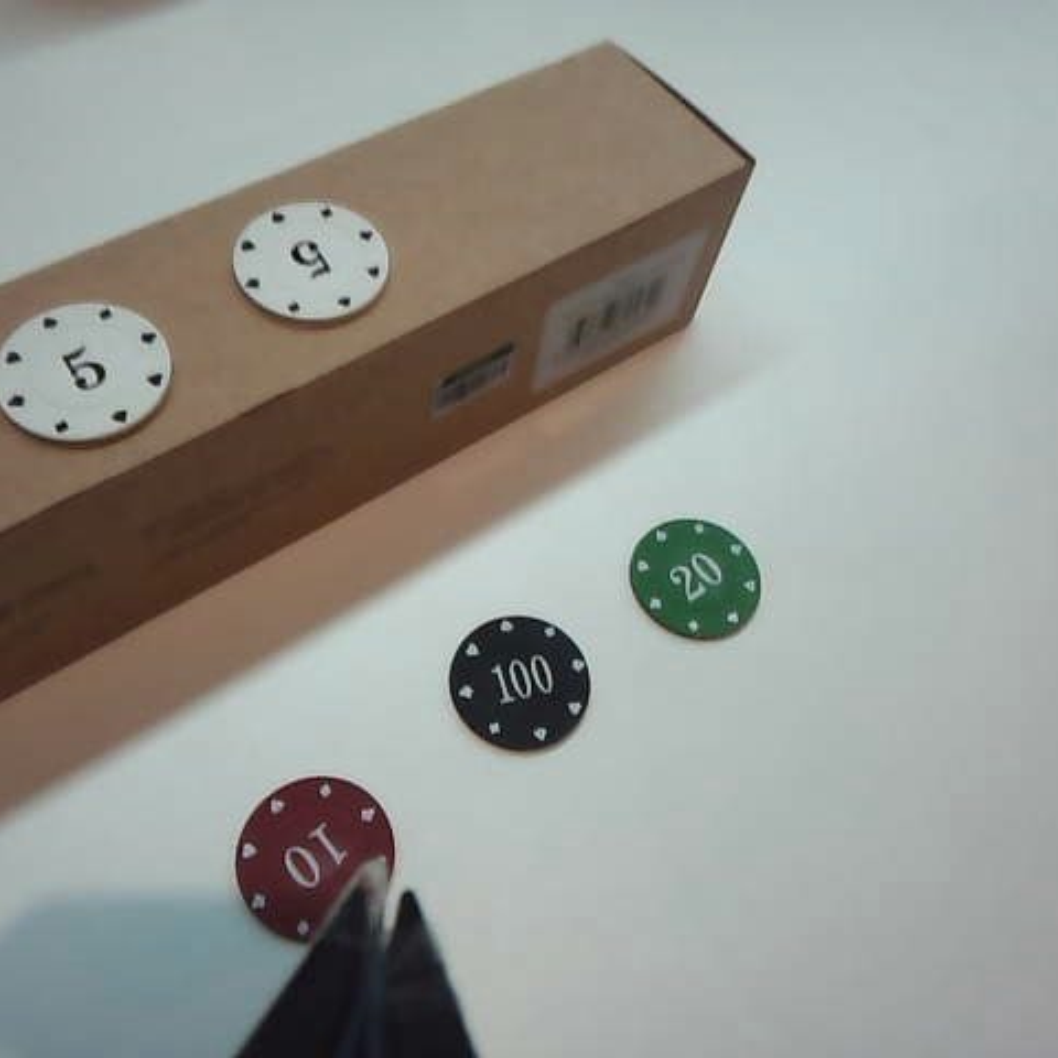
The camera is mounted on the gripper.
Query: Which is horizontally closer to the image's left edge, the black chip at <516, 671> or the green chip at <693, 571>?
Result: The black chip
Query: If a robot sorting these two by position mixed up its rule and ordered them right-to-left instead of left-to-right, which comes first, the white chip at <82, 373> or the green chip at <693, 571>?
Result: The green chip
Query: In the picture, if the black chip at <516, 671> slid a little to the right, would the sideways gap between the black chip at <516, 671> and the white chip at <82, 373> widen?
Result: Yes
